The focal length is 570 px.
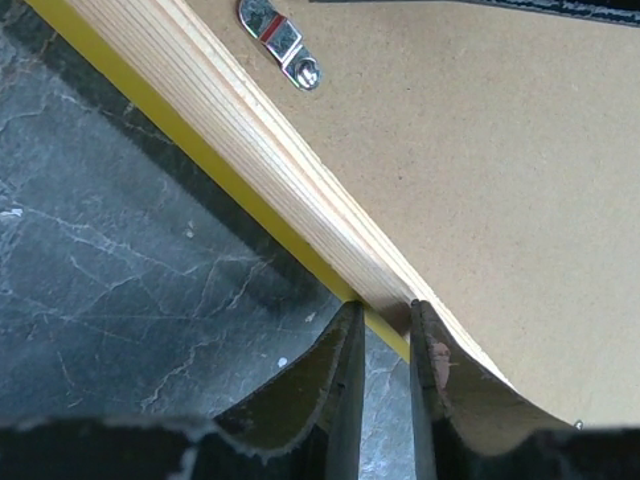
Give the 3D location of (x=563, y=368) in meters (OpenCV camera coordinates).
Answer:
(0.101, 0.053, 0.225)

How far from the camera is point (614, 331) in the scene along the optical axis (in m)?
0.244

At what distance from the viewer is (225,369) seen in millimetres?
144

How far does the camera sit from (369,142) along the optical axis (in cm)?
14.4

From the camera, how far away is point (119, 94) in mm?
116

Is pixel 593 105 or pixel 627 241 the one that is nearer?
pixel 593 105

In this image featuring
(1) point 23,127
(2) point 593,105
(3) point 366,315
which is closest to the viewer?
(1) point 23,127

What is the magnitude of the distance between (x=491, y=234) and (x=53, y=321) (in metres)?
0.125

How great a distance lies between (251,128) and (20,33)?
42mm

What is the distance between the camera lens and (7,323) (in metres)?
0.115

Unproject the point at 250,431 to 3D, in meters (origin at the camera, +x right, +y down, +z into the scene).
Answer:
(-0.008, 0.023, 0.071)

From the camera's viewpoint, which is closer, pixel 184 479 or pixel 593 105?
pixel 184 479

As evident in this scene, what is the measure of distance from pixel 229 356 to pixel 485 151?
0.094 metres

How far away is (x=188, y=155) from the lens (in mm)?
124

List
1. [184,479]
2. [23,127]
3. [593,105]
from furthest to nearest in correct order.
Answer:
[593,105]
[23,127]
[184,479]

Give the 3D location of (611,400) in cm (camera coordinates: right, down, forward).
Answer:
(14.0, 7.7, 25.8)

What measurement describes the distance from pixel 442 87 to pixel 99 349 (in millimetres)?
106

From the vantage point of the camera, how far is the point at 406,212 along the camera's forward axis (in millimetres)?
157

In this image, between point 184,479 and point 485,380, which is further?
point 485,380

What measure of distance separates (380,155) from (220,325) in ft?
0.190

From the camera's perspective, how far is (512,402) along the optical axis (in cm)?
7.9

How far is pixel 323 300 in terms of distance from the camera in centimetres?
15.6

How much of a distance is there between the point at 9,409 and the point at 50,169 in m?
0.047
